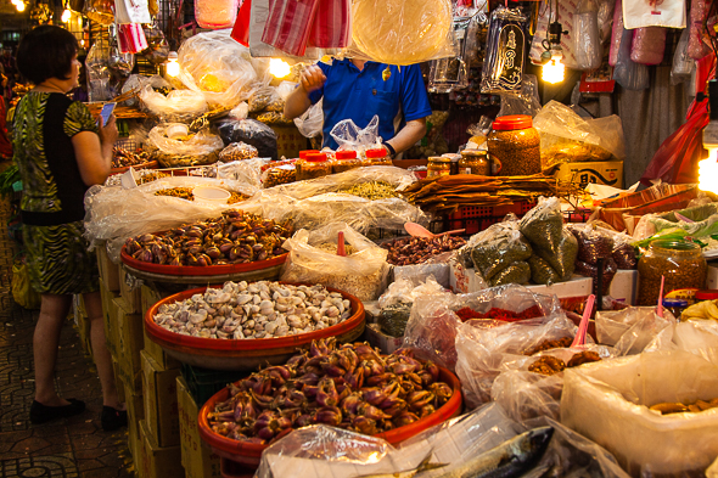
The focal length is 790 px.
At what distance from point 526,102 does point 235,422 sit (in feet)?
13.1

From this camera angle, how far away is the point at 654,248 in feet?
10.5

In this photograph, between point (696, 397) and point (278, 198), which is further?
point (278, 198)

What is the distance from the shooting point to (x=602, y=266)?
123 inches

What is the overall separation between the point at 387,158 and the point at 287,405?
3.22 metres

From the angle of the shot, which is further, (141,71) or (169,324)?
(141,71)

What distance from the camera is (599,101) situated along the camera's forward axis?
563cm

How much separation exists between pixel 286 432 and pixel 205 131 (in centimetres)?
531

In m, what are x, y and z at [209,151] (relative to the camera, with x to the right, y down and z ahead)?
(-1.22, -0.72, 6.49)

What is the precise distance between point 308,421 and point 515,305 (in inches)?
39.0

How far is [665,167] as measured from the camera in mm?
4670

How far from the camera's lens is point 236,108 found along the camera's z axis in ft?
23.7

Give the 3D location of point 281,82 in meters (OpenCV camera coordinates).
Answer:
(-0.72, -1.47, 7.38)

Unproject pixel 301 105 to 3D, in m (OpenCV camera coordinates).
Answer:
(-0.48, -1.13, 6.63)

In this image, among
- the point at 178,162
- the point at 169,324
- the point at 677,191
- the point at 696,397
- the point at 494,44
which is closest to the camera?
the point at 696,397

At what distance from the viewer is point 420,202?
393 cm

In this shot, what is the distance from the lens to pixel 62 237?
4.26 m

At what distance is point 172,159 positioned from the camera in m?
6.31

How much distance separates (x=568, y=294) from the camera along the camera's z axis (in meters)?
3.02

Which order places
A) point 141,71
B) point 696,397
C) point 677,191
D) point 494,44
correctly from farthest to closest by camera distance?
point 141,71 → point 494,44 → point 677,191 → point 696,397

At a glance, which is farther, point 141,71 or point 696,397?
point 141,71

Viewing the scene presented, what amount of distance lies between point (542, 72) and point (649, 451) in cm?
403

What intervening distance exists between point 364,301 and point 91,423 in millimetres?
2181
